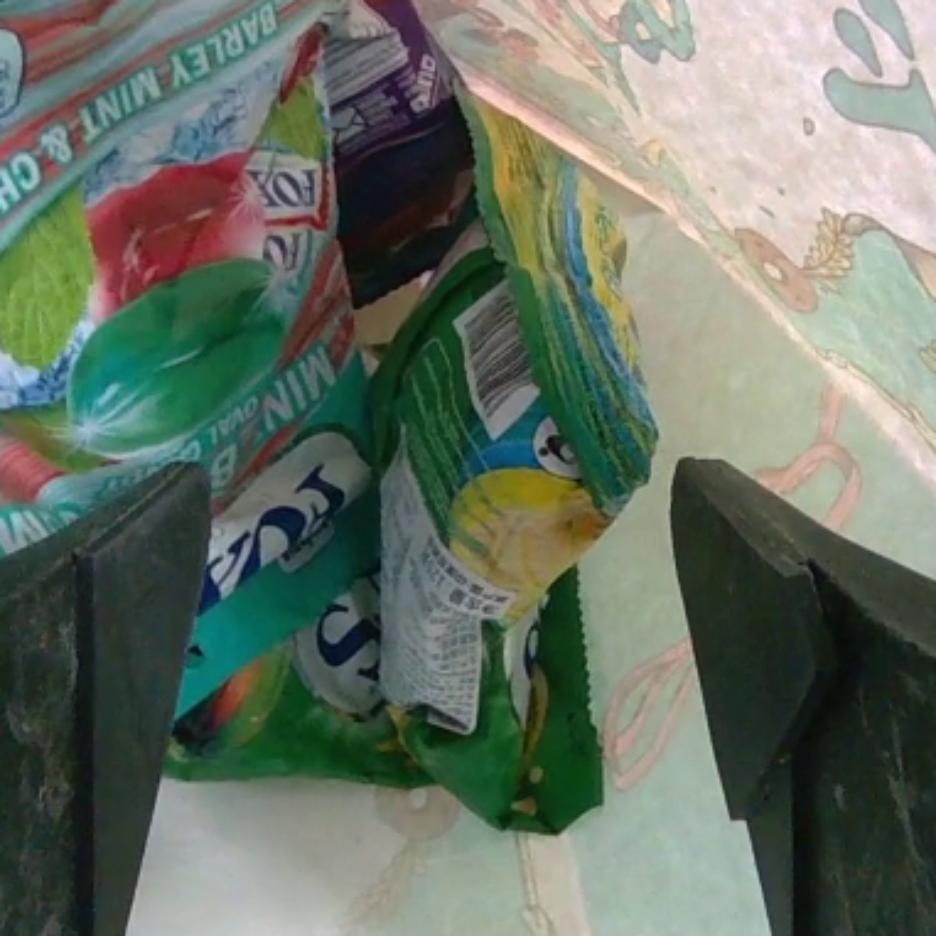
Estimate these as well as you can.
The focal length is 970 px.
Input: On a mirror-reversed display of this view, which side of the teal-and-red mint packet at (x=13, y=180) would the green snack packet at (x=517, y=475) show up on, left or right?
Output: left
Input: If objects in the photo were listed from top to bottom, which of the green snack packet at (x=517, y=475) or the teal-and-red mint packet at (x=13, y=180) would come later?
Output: the green snack packet
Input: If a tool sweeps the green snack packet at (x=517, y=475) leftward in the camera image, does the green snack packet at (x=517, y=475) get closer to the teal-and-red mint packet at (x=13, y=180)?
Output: yes
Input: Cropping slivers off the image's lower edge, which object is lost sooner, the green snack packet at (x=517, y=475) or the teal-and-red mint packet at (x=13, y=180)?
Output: the green snack packet
